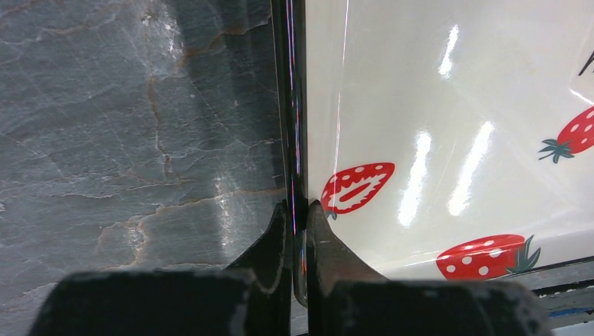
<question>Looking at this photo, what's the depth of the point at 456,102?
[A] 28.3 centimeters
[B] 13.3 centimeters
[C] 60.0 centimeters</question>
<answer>[B]</answer>
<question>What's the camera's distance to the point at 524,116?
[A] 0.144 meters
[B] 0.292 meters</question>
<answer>[A]</answer>
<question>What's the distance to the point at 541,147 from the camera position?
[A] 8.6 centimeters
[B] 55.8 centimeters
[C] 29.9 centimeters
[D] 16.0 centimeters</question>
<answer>[D]</answer>
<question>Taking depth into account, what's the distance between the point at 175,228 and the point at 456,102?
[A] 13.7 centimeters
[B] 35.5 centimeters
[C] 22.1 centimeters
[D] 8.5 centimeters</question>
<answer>[A]</answer>
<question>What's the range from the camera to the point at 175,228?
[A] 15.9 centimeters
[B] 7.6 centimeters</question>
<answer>[A]</answer>
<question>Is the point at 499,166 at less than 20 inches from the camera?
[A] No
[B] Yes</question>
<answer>[B]</answer>
